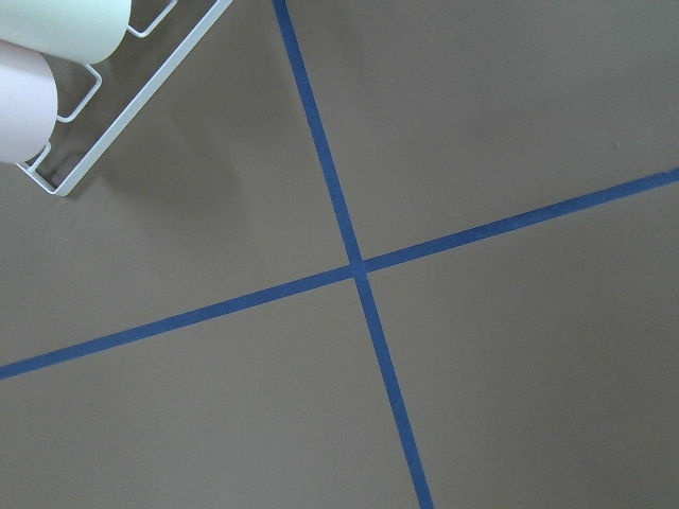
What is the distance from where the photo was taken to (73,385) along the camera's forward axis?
381 millimetres

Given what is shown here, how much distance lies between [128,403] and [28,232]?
155mm

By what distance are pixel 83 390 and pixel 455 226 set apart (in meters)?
0.311

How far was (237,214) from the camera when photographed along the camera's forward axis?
375 millimetres

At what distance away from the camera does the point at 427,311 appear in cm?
36.5

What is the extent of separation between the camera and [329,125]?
0.372 m

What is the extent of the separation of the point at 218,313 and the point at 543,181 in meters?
0.261

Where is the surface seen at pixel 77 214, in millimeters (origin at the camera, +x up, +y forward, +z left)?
(33, 383, 204)

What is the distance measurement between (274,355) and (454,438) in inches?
5.77

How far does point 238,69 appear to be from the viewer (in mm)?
377

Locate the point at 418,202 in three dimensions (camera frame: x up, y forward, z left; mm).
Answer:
(41, 367, -58)

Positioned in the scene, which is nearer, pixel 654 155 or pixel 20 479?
pixel 654 155

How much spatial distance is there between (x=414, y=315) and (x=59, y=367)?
0.906ft

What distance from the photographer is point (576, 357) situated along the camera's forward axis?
35.8cm

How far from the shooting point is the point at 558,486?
358 mm

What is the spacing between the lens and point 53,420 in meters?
0.382

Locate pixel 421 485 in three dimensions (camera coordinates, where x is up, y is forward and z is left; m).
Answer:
(-0.168, 0.364, -0.060)

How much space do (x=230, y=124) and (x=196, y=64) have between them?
0.054 metres

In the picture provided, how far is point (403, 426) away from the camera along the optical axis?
36.5 cm
